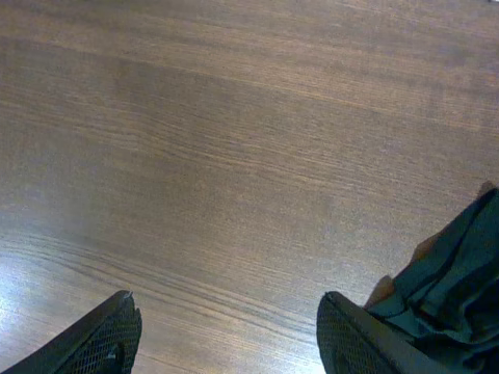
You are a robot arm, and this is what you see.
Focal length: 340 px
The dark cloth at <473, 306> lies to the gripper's right.
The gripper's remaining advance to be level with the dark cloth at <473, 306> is 7.5 in.
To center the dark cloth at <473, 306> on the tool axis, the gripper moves 9.9 in to the right and 7.2 in down.
